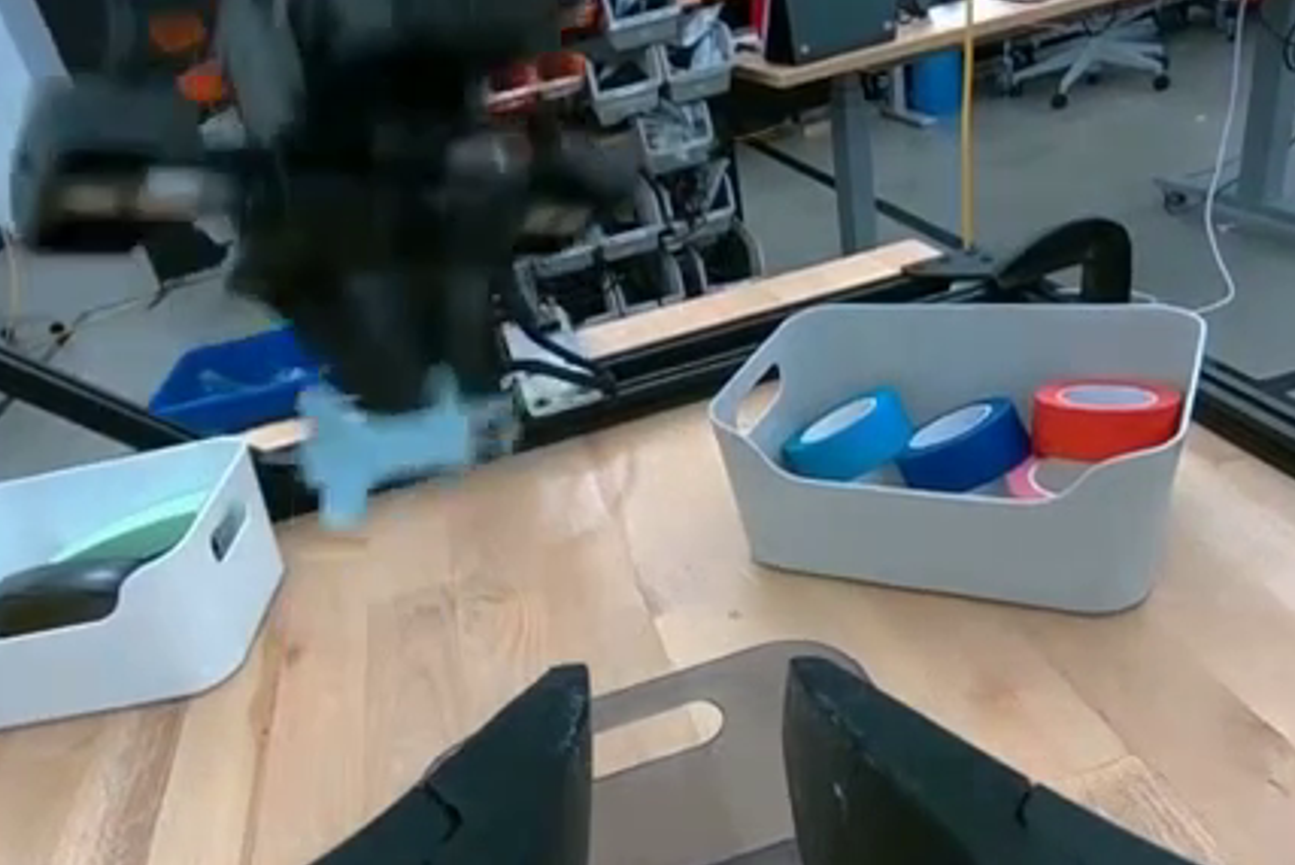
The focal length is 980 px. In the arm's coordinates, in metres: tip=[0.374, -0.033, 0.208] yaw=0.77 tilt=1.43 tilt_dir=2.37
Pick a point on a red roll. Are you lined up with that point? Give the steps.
Red roll: pixel (1102, 420)
Going straight down, the gripper lands: below the image
Error right in the image ≈ 0.186 m
Error up in the image ≈ 0.311 m
Image right, in the arm's axes = (cos(yaw), sin(yaw)) = (cos(0.77), sin(0.77)) = (0.718, 0.696)
Image up, in the arm's axes = (-sin(yaw), cos(yaw)) = (-0.696, 0.718)
Move = error right * image right + error up * image up = 0.186 * (0.718, 0.696) + 0.311 * (-0.696, 0.718) = (-0.083, 0.353) m
Goal = tip + move = (0.374, -0.033) + (-0.083, 0.353) = (0.291, 0.320) m
Length of the move = sqrt((-0.083)^2 + 0.353^2) = 0.363 m
Lined up (within 0.02 m)? 0.363 >= 0.02, so no
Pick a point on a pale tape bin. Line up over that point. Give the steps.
Pale tape bin: pixel (1059, 553)
Going straight down, the gripper lands: below the image
Error right in the image ≈ 0.143 m
Error up in the image ≈ 0.250 m
Image right, in the arm's axes = (cos(yaw), sin(yaw)) = (cos(0.77), sin(0.77)) = (0.718, 0.696)
Image up, in the arm's axes = (-sin(yaw), cos(yaw)) = (-0.696, 0.718)
Move = error right * image right + error up * image up = 0.143 * (0.718, 0.696) + 0.250 * (-0.696, 0.718) = (-0.071, 0.279) m
Goal = tip + move = (0.374, -0.033) + (-0.071, 0.279) = (0.303, 0.246) m
Length of the move = sqrt((-0.071)^2 + 0.279^2) = 0.288 m
Lined up before the move (within 0.02 m)? 0.288 >= 0.02, so no
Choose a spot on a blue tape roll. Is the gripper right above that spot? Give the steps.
Blue tape roll: pixel (972, 444)
Going straight down, the gripper lands: below the image
Error right in the image ≈ 0.137 m
Error up in the image ≈ 0.334 m
Image right, in the arm's axes = (cos(yaw), sin(yaw)) = (cos(0.77), sin(0.77)) = (0.718, 0.696)
Image up, in the arm's axes = (-sin(yaw), cos(yaw)) = (-0.696, 0.718)
Move = error right * image right + error up * image up = 0.137 * (0.718, 0.696) + 0.334 * (-0.696, 0.718) = (-0.134, 0.335) m
Goal = tip + move = (0.374, -0.033) + (-0.134, 0.335) = (0.240, 0.302) m
Length of the move = sqrt((-0.134)^2 + 0.335^2) = 0.361 m
Lined up (within 0.02 m)? 0.361 >= 0.02, so no
